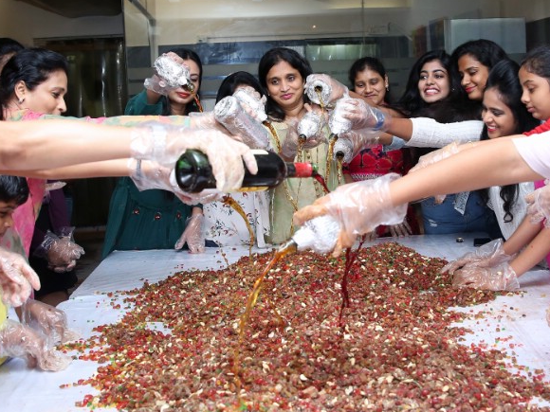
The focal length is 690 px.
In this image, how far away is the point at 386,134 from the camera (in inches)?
108

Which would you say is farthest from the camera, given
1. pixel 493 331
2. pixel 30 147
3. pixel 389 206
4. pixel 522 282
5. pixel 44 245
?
pixel 44 245

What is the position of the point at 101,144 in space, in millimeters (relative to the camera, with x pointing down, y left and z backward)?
(-110, 302, -1239)

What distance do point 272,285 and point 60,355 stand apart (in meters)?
0.73

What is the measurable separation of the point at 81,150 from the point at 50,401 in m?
0.67

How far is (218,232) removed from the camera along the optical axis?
304 centimetres

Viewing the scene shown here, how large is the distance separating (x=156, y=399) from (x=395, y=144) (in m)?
1.74

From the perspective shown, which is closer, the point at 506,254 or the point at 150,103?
the point at 506,254

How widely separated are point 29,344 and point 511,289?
4.60 feet

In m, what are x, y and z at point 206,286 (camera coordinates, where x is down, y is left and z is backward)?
(0.26, 0.22, -2.33)

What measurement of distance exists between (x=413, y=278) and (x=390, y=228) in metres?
1.12

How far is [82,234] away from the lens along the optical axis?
7213 millimetres

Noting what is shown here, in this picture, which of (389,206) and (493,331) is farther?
(493,331)

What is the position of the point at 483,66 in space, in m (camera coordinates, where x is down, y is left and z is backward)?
(-0.65, -0.97, -3.12)

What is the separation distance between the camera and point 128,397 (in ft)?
5.12

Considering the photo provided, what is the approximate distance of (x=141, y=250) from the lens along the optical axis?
3088 millimetres

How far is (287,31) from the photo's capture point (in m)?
4.98

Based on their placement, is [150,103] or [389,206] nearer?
[389,206]

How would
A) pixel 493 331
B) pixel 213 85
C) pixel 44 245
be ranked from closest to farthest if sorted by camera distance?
pixel 493 331 → pixel 44 245 → pixel 213 85

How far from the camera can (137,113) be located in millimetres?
3687

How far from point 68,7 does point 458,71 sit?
425 centimetres

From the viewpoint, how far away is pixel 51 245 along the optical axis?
2.80 metres

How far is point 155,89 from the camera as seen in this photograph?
3.43 meters
